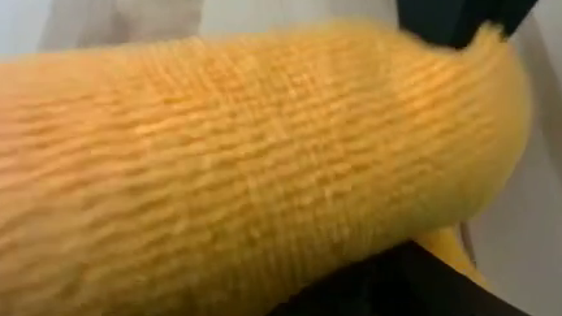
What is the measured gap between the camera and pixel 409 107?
8.0 centimetres

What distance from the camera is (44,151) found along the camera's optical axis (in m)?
0.07

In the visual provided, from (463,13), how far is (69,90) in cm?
7.3

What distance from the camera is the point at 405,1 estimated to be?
0.296ft

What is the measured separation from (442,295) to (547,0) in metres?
0.16

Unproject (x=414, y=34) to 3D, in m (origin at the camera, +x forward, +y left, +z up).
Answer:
(0.089, -0.029, 0.027)

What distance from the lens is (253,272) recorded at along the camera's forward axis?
0.248 feet

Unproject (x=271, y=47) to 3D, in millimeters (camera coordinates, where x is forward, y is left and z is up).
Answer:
(86, 2, 22)

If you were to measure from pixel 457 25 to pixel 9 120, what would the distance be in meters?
0.08

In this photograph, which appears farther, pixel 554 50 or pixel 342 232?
pixel 554 50

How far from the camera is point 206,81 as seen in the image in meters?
0.08

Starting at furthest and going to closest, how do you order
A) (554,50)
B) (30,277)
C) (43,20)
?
(43,20), (554,50), (30,277)

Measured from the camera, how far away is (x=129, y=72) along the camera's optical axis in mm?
80

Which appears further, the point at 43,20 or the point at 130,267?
the point at 43,20

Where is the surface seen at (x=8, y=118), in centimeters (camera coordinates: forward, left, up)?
(7.2, 4.3, 0.6)

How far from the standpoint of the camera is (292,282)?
0.08 m

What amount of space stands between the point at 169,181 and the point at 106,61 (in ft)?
0.10

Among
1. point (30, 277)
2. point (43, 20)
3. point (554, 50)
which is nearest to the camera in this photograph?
point (30, 277)

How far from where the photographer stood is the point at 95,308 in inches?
2.72

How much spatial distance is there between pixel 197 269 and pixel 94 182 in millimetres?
21

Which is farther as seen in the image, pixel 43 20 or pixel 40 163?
pixel 43 20

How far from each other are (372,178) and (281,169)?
1.7 cm

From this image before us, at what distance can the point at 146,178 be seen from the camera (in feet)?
0.23
